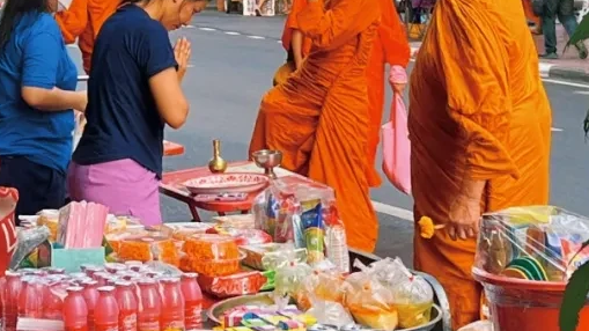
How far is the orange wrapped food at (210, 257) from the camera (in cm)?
423.4
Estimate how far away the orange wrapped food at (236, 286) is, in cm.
411.7
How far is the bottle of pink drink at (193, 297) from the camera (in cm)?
394.9
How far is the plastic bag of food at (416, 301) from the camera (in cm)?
370.9
